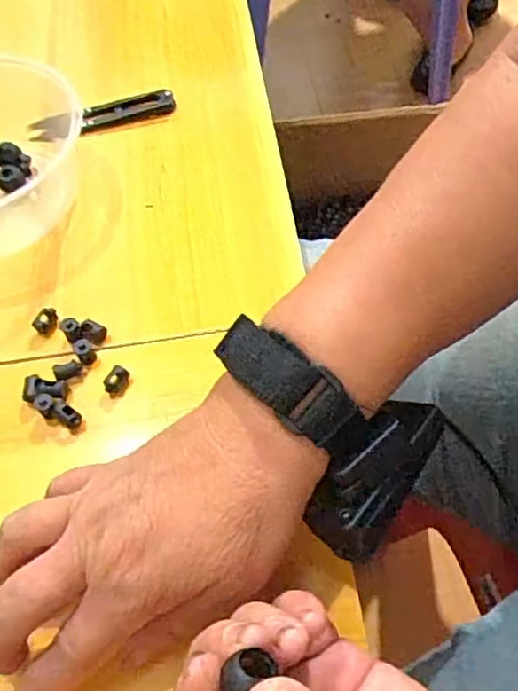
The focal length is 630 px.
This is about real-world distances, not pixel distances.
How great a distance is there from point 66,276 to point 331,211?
664mm

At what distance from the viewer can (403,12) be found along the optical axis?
1.385m

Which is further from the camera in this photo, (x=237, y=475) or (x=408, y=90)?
(x=408, y=90)

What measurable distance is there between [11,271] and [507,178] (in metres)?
0.284

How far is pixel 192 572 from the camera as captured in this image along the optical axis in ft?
0.731

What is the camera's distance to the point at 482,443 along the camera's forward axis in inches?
14.95

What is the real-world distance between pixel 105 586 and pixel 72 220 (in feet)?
0.808

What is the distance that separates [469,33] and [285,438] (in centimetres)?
122.8

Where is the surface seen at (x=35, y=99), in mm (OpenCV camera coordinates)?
(-150, -165, 430)

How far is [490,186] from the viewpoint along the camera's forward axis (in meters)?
0.242

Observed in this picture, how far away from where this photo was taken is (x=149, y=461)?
0.813 feet

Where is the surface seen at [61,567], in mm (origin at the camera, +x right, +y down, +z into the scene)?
(-74, 83, 235)

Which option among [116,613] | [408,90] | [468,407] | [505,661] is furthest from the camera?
[408,90]

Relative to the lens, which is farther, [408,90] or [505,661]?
[408,90]

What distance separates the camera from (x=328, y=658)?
9.29 inches

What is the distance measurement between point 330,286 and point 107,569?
0.442ft

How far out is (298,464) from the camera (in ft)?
0.758

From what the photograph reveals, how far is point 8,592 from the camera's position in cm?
23.1

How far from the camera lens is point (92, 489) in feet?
0.831

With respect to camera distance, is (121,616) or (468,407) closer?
(121,616)

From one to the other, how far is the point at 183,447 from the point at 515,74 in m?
0.193

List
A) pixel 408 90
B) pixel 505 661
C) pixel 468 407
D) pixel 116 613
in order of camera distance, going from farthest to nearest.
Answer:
1. pixel 408 90
2. pixel 468 407
3. pixel 505 661
4. pixel 116 613

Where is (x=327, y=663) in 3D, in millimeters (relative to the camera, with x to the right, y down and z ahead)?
(26, 120, 234)
